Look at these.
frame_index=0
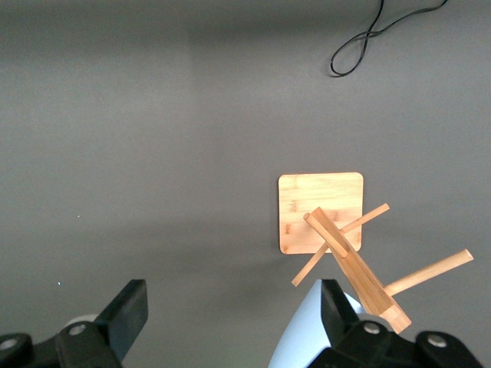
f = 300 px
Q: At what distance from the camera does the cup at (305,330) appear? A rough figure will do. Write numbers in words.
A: Thirty-one centimetres
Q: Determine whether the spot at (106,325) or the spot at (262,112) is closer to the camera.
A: The spot at (106,325)
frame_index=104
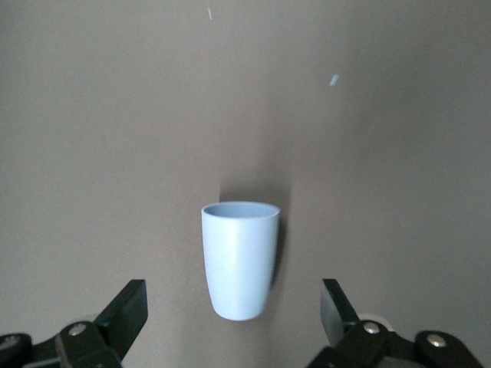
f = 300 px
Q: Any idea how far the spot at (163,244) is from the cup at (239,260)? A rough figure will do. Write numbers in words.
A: Twelve centimetres
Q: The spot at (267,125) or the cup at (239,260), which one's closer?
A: The cup at (239,260)
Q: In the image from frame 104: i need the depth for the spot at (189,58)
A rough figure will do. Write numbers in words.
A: Thirty-four centimetres
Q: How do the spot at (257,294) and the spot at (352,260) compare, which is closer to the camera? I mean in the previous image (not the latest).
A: The spot at (352,260)
